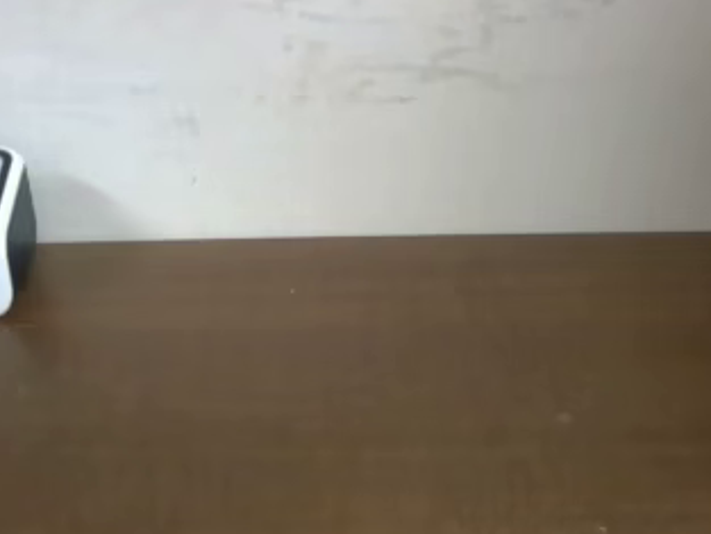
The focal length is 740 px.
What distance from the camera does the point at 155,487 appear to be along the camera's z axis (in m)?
0.35

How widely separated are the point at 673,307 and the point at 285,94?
323mm

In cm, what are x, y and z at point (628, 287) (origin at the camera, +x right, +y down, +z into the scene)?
(19.8, 1.6, 55.3)

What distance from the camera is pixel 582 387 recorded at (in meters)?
0.43

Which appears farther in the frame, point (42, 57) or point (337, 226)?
point (337, 226)

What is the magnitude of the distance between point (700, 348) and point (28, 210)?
1.618 feet

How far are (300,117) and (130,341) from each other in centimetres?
22.7

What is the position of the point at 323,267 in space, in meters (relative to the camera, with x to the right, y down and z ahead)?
(-0.026, 0.001, 0.582)

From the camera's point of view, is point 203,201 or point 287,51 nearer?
point 287,51

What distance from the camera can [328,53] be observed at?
0.57 metres

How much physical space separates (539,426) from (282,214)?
30.5cm

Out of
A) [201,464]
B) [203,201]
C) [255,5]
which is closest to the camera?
[201,464]

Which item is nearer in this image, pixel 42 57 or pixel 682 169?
pixel 42 57

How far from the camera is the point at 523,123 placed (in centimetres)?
60.0

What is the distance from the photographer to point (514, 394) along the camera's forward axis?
425 mm

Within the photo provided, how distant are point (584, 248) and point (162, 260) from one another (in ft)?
1.13

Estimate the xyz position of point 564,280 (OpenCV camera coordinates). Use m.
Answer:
(0.154, 0.011, 0.560)

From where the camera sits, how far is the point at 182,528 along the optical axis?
326mm

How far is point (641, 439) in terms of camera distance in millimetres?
391

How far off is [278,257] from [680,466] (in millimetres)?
335

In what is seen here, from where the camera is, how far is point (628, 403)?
1.380ft

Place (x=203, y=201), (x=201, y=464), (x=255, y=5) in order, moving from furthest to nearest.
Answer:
1. (x=203, y=201)
2. (x=255, y=5)
3. (x=201, y=464)

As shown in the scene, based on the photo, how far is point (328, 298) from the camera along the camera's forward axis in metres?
0.53
